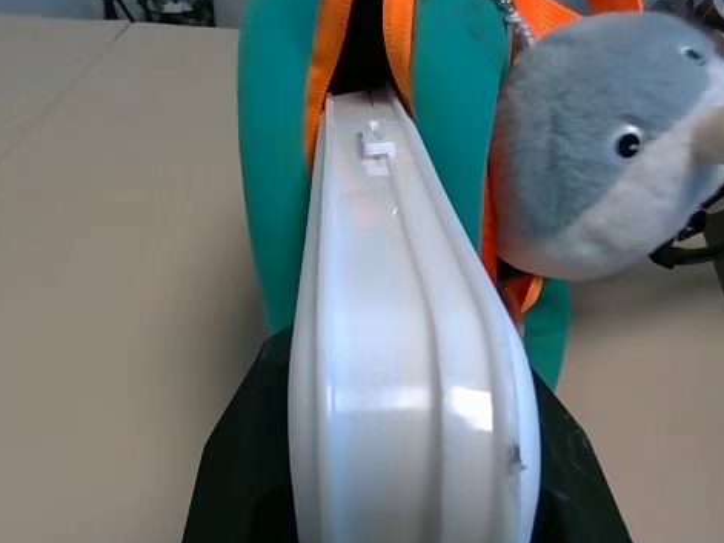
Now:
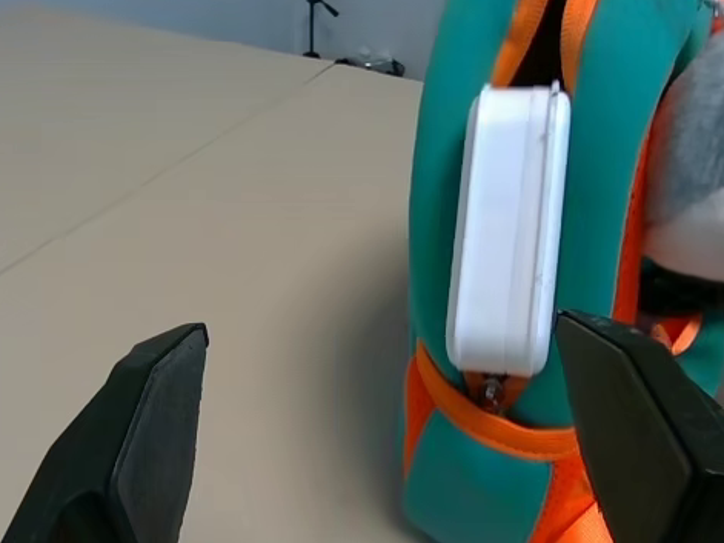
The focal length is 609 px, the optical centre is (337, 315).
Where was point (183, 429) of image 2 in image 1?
on the gripper
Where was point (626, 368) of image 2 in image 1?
on the gripper
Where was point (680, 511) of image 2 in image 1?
on the gripper
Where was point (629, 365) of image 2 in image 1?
on the gripper
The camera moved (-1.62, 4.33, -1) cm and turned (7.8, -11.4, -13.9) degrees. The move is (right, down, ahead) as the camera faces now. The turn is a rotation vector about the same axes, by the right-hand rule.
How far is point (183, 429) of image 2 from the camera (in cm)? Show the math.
Same point in image 1: it moves with the camera, so can't triangulate
Depth ≈ 10.8 cm
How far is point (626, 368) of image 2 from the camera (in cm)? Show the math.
Same point in image 1: it moves with the camera, so can't triangulate
Depth ≈ 9.3 cm
